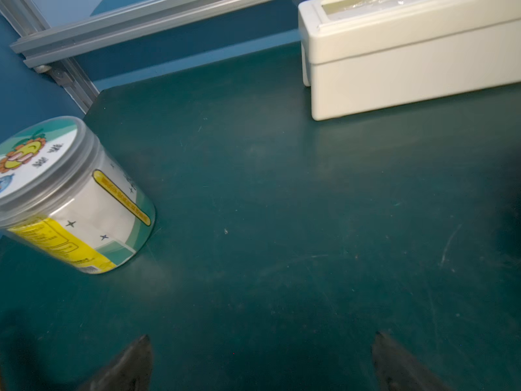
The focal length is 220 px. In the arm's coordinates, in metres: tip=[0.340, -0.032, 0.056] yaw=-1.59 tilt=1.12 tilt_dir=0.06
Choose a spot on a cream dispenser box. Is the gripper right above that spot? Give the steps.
Cream dispenser box: pixel (426, 57)
Spot straight below the gripper: (276, 341)
Error right in the picture ≈ 0.141 m
Error up in the picture ≈ 0.185 m
Picture right, in the arm's axes = (cos(yaw), sin(yaw)) = (cos(-1.59), sin(-1.59)) = (-0.019, -1.000)
Picture up, in the arm's axes = (-sin(yaw), cos(yaw)) = (1.000, -0.019)
Move = error right × picture right + error up × picture up = 0.141 × (-0.019, -1.000) + 0.185 × (1.000, -0.019) = (0.182, -0.145) m
Goal = tip + move = (0.340, -0.032) + (0.182, -0.145) = (0.522, -0.177) m
Distance to move = √(0.182² + (-0.145)²) = 0.233 m
Lined up (within 0.02 m)? 0.233 ≥ 0.02, so no
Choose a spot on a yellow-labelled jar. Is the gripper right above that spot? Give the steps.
Yellow-labelled jar: pixel (50, 192)
Spot straight below the gripper: (276, 341)
Error right in the picture ≈ -0.121 m
Error up in the picture ≈ 0.067 m
Picture right, in the arm's axes = (cos(yaw), sin(yaw)) = (cos(-1.59), sin(-1.59)) = (-0.019, -1.000)
Picture up, in the arm's axes = (-sin(yaw), cos(yaw)) = (1.000, -0.019)
Move = error right × picture right + error up × picture up = -0.121 × (-0.019, -1.000) + 0.067 × (1.000, -0.019) = (0.069, 0.120) m
Goal = tip + move = (0.340, -0.032) + (0.069, 0.120) = (0.409, 0.088) m
Distance to move = √(0.069² + 0.120²) = 0.138 m
Lined up (within 0.02 m)? 0.138 ≥ 0.02, so no
